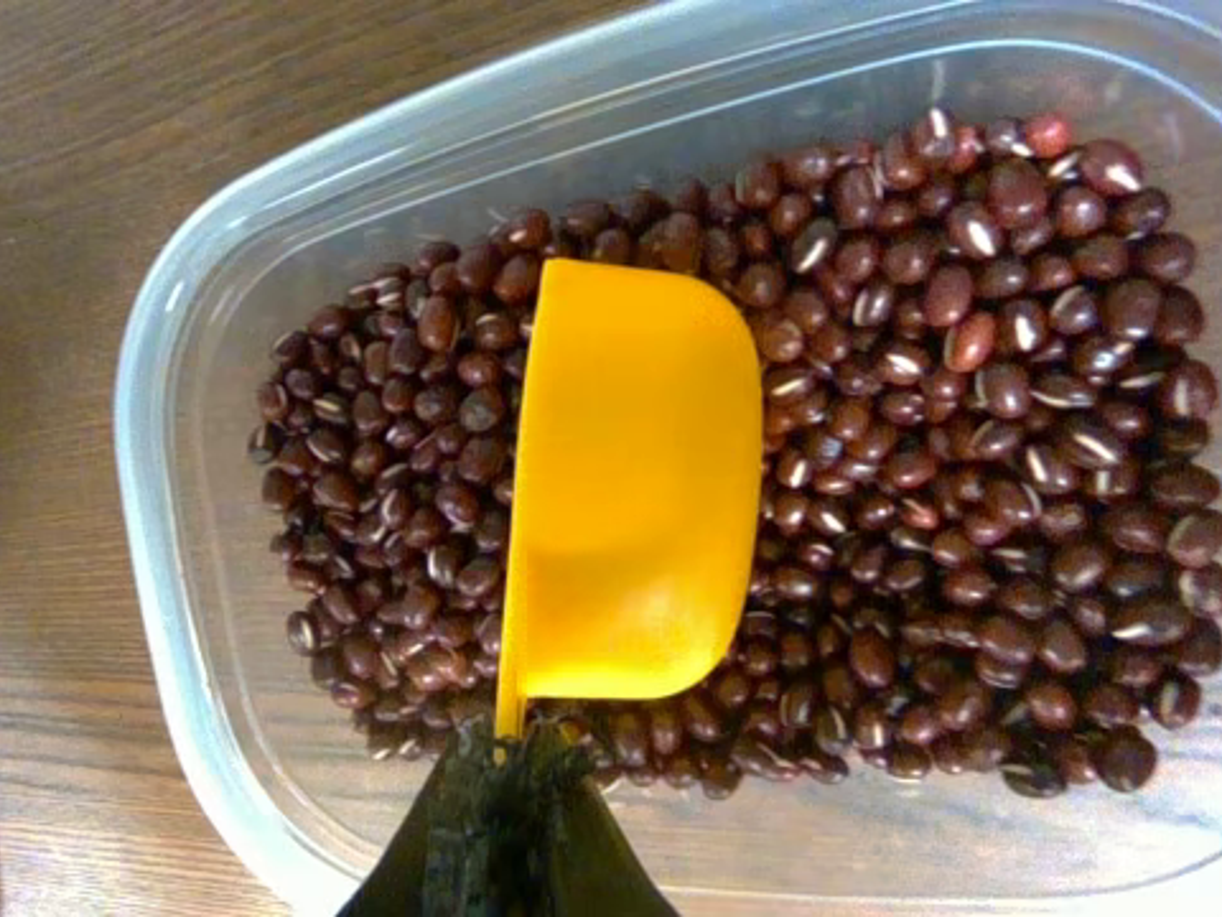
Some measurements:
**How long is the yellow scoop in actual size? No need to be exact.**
5 cm

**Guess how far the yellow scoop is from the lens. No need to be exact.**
10 cm

